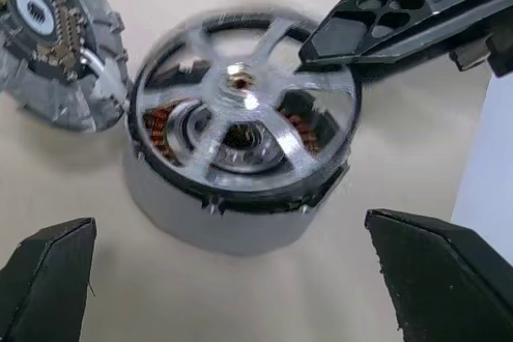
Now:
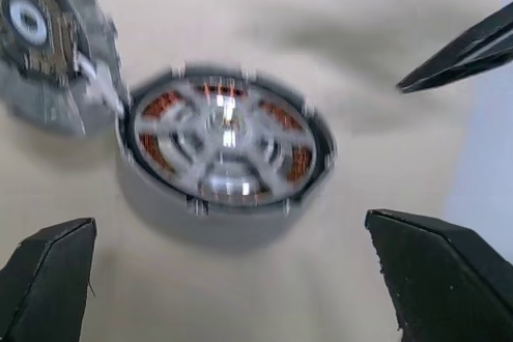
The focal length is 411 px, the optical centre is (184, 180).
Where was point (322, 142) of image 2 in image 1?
moved
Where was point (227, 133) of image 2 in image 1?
moved
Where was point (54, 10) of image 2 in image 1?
[60, 0]
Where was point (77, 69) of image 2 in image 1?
[84, 62]
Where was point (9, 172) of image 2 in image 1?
[11, 167]
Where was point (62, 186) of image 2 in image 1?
[65, 182]
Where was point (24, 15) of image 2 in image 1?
[31, 4]
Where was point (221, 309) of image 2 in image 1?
[229, 311]
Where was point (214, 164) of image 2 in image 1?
moved
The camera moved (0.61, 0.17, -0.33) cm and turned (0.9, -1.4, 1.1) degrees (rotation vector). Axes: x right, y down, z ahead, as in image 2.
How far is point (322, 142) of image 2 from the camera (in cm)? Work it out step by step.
Same point in image 1: it moved, so can't triangulate
Depth by eye: about 15.7 cm
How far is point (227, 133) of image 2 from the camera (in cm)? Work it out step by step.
Same point in image 1: it moved, so can't triangulate
Depth by eye: about 15.3 cm
